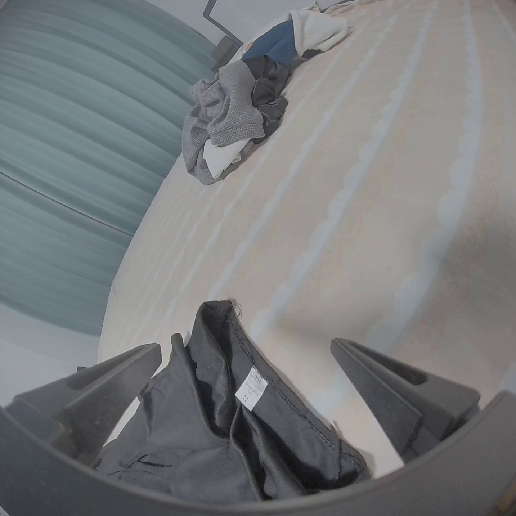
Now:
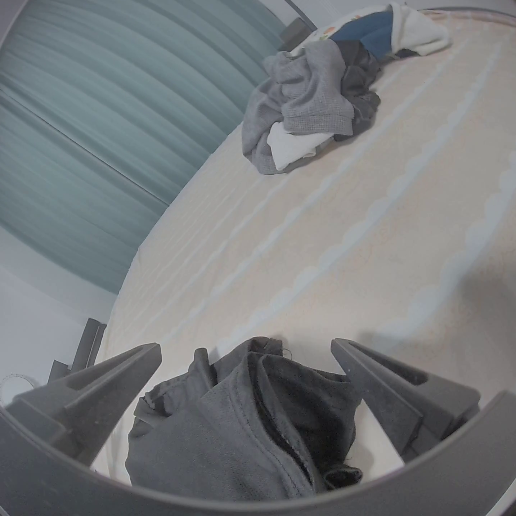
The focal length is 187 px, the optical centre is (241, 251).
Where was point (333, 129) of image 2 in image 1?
[247, 135]
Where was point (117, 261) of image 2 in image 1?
[94, 302]
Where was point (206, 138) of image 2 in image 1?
[158, 165]
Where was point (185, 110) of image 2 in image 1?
[134, 141]
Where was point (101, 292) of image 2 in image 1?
[82, 337]
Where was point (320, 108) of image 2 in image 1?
[234, 122]
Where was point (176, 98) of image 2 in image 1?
[124, 131]
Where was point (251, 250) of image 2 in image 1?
[203, 245]
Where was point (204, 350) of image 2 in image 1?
[178, 335]
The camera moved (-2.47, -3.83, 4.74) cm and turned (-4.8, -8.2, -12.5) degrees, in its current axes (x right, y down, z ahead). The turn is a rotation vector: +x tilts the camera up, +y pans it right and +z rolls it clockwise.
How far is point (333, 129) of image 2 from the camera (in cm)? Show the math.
Match in image 1: (247, 135)
Lens distortion: too large to triangulate
Depth: about 17.8 cm
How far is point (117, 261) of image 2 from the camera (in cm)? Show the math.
Match in image 1: (94, 302)
Lens distortion: too large to triangulate
Depth: about 191.3 cm
